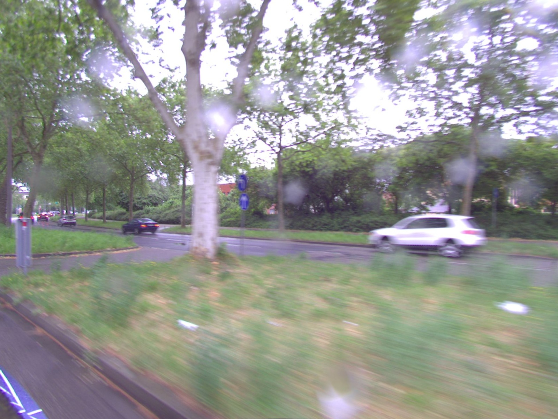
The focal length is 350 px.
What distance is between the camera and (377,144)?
60.5 ft

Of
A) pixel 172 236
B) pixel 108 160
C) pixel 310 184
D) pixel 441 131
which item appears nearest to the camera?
pixel 441 131

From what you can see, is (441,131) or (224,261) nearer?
(224,261)

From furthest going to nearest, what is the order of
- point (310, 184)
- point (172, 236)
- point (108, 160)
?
point (108, 160)
point (310, 184)
point (172, 236)

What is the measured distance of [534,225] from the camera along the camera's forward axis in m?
19.1

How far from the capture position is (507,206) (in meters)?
27.6

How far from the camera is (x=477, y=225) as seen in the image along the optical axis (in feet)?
41.7

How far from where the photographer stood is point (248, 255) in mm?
12565

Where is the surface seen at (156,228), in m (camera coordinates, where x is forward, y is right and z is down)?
(29.20, -10.23, 1.52)

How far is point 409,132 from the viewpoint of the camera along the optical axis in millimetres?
18810

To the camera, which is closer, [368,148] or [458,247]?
[458,247]

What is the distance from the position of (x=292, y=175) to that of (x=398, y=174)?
9272mm

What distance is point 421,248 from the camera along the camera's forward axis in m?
13.9

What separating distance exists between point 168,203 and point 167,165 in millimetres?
17933

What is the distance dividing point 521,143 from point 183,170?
2982cm

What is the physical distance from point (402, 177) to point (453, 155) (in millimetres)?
5879

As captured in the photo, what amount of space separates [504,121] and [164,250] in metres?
17.2

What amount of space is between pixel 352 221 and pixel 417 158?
733 cm

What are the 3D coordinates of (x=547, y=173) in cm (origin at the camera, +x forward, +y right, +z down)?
(2079, 1613, -208)

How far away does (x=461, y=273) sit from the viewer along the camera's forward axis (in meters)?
7.07

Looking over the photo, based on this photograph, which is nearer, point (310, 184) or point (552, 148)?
point (552, 148)

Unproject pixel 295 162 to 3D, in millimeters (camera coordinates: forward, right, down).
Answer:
(28014, 1294, -3660)

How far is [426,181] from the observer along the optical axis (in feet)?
71.6
